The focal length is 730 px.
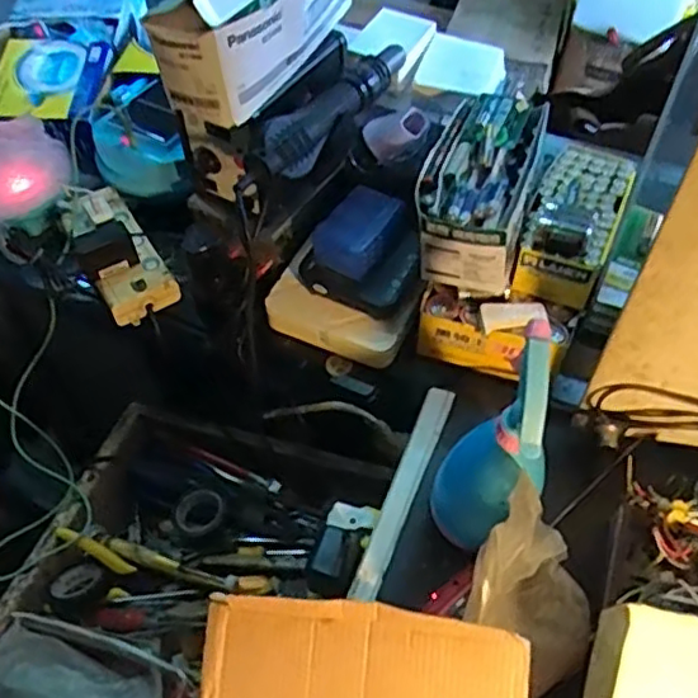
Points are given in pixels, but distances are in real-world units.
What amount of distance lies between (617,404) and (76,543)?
0.56m

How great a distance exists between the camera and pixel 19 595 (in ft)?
2.47

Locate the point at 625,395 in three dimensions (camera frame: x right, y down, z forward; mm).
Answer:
(228, 38, 600)

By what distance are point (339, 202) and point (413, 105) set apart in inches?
5.87

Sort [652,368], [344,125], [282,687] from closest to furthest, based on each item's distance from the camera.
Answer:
[282,687] → [652,368] → [344,125]

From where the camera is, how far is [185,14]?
56.4 centimetres

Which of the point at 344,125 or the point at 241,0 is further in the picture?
the point at 344,125

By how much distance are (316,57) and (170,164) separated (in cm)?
22.2

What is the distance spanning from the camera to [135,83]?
0.88 m

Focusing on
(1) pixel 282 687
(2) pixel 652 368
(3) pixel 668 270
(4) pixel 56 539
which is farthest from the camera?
(4) pixel 56 539

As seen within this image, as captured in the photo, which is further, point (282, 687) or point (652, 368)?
point (652, 368)

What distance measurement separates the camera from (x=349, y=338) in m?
0.71

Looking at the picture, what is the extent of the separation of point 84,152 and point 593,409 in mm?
664

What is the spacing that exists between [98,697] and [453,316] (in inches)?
19.13

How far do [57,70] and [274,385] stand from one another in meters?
0.51

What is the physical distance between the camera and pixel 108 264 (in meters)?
0.75

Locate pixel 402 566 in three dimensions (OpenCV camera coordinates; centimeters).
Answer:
(4.5, 18.0, 60.3)

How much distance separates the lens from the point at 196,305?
782mm

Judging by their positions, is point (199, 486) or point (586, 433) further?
point (199, 486)

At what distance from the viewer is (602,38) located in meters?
1.97

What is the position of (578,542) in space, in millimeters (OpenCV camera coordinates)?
(207, 175, 658)

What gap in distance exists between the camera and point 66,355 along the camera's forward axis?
0.82m

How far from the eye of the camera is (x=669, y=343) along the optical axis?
0.55 meters
